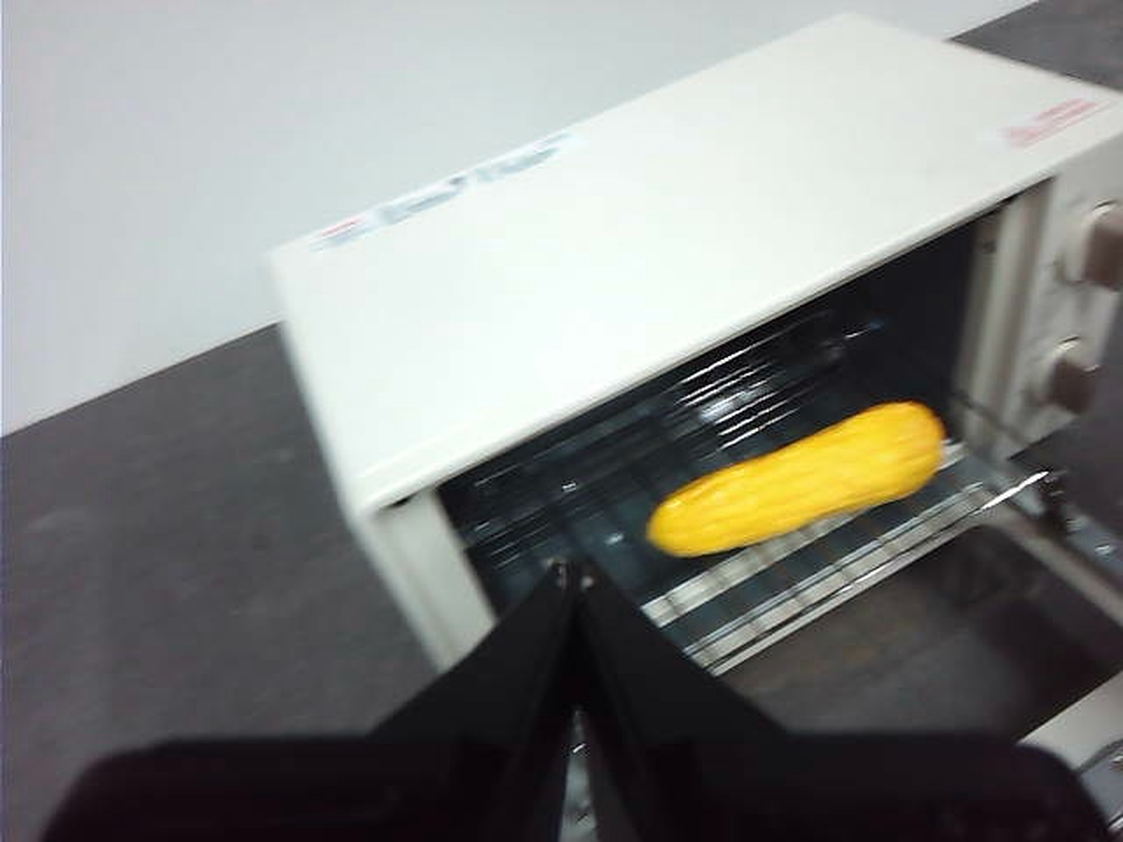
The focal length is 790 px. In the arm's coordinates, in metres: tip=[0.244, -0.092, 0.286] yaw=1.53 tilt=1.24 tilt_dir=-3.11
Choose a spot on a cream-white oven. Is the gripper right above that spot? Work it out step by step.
Cream-white oven: at (702, 209)
Going straight down, the gripper lands at: (652, 816)
Error right in the picture ≈ 0.044 m
Error up in the picture ≈ 0.244 m
Picture right, in the arm's axes = (cos(yaw), sin(yaw)) = (cos(1.53), sin(1.53)) = (0.041, 0.999)
Picture up, in the arm's axes = (-sin(yaw), cos(yaw)) = (-0.999, 0.041)
Move = error right × picture right + error up × picture up = 0.044 × (0.041, 0.999) + 0.244 × (-0.999, 0.041) = (-0.242, 0.054) m
Target = tip + move = (0.244, -0.092) + (-0.242, 0.054) = (0.002, -0.038) m
Distance to move = √((-0.242)² + 0.054²) = 0.248 m
Lined up (within 0.02 m)? 0.248 ≥ 0.02, so no
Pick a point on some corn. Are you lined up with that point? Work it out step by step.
Corn: at (799, 478)
Going straight down, the gripper lands at: (652, 816)
Error right in the picture ≈ 0.064 m
Error up in the picture ≈ 0.171 m
Picture right, in the arm's axes = (cos(yaw), sin(yaw)) = (cos(1.53), sin(1.53)) = (0.041, 0.999)
Picture up, in the arm's axes = (-sin(yaw), cos(yaw)) = (-0.999, 0.041)
Move = error right × picture right + error up × picture up = 0.064 × (0.041, 0.999) + 0.171 × (-0.999, 0.041) = (-0.168, 0.071) m
Target = tip + move = (0.244, -0.092) + (-0.168, 0.071) = (0.076, -0.021) m
Distance to move = √((-0.168)² + 0.071²) = 0.182 m
Lined up (within 0.02 m)? 0.182 ≥ 0.02, so no
